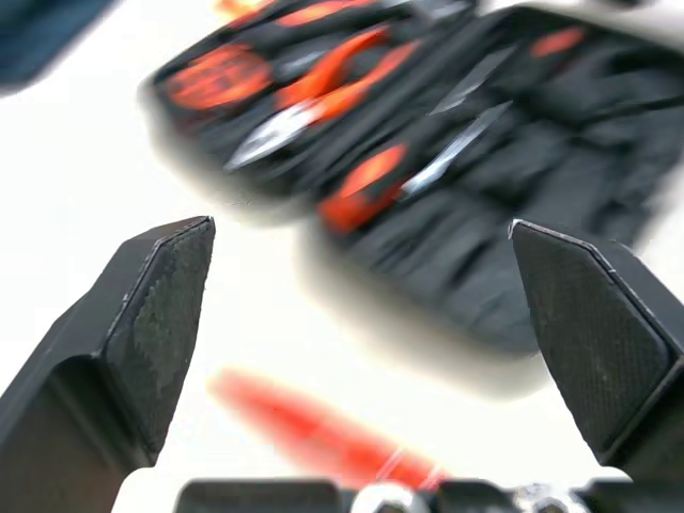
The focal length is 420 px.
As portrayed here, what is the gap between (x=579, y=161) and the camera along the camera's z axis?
239 mm

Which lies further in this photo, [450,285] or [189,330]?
[450,285]

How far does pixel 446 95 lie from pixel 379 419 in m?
0.194

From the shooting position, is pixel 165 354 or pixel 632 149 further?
pixel 632 149

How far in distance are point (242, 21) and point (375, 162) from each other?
0.162m

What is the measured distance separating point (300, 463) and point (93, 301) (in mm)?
136

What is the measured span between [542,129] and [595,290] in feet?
0.709

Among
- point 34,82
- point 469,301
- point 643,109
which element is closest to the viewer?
point 469,301

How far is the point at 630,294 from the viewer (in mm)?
63

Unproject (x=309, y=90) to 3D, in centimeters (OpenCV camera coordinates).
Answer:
(-2.0, -10.3, 26.5)

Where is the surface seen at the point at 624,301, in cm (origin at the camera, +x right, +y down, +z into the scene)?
(4.3, 0.7, 6.3)

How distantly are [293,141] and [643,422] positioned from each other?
21.9 centimetres

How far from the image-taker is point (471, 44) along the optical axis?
27.5 cm

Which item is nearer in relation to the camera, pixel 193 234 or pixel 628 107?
pixel 193 234

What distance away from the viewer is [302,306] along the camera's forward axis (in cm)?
21.5

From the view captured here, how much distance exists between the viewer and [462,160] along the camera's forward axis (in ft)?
0.785

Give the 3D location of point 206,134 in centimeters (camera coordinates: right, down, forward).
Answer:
(-8.5, -7.6, 26.6)

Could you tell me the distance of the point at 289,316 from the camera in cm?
21.3

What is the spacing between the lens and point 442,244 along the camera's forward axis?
0.213m

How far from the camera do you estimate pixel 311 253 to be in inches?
9.23

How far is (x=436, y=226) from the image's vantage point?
0.220m

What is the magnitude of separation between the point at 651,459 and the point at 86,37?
1.595 feet

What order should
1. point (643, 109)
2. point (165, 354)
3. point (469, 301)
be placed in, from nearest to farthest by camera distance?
point (165, 354) < point (469, 301) < point (643, 109)
